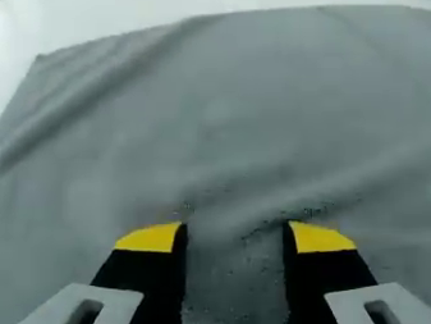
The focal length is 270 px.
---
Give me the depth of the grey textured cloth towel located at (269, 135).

~16.3 cm

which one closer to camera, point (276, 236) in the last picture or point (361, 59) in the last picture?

Point (276, 236) in the last picture

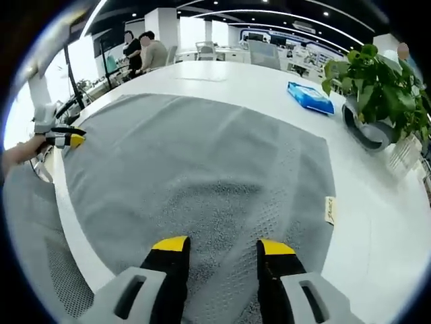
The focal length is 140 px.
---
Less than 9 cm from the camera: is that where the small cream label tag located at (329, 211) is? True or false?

False

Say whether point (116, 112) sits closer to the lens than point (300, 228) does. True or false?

False

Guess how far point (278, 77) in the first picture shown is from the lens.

~19.8 cm

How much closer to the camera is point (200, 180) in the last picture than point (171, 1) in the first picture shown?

18.9 cm

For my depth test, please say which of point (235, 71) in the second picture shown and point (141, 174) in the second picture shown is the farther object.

Point (235, 71) in the second picture shown

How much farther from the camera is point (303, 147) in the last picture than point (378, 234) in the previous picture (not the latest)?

7.4 cm

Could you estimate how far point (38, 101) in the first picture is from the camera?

~20.3 cm

